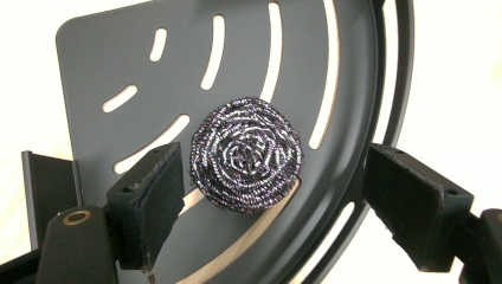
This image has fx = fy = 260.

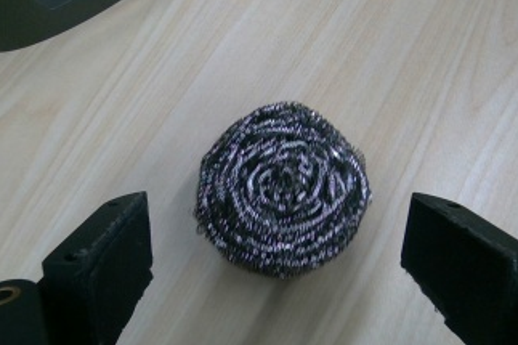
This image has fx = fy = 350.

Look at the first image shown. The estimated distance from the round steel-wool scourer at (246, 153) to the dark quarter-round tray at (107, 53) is 12.9 cm.
